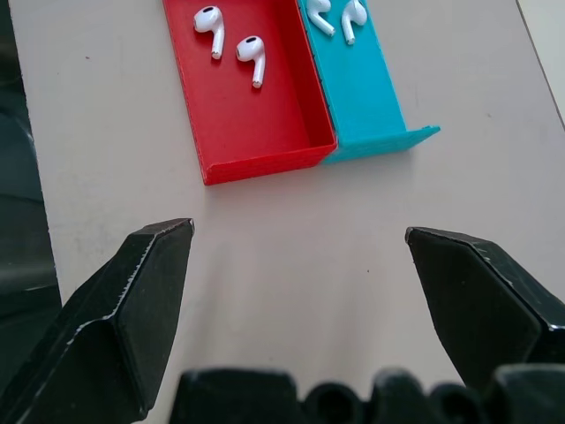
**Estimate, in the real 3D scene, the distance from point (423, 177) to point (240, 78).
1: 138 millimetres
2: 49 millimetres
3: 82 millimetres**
1

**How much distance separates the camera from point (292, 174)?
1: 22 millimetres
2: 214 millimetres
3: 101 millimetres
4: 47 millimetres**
2

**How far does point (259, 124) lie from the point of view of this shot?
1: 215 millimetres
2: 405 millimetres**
1

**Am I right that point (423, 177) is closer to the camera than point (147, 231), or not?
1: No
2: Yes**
1

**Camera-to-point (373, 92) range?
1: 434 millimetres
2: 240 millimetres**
2

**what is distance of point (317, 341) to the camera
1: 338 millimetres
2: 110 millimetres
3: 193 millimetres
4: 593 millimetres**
3

